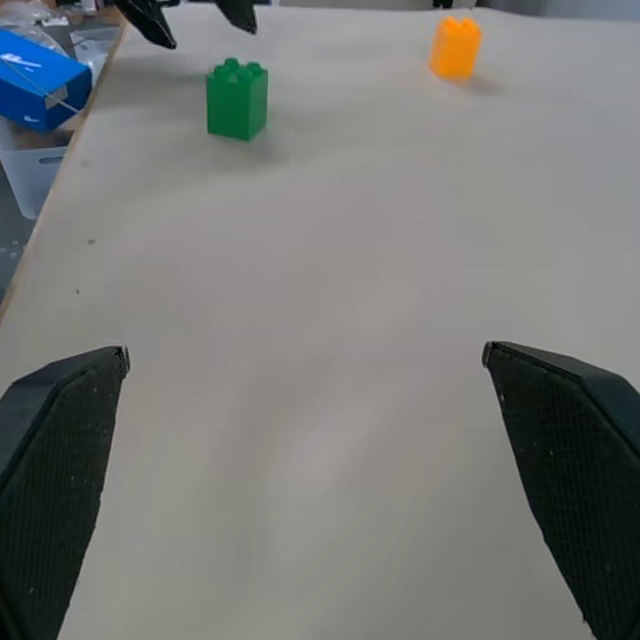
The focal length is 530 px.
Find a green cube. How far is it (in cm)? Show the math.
Position in the image: (236, 98)
Opposite edges: (234, 137), (239, 61)
Apparent span = sqrt((239 - 234)^2 + (137 - 61)^2) = 76 px
True span: about 4.5 cm
Distance = focal length * true span / apparent span = 530 * 4.5 / 76 = 31.4 cm
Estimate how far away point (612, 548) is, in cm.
6.6
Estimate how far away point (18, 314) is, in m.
0.222
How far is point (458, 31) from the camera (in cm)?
42.7
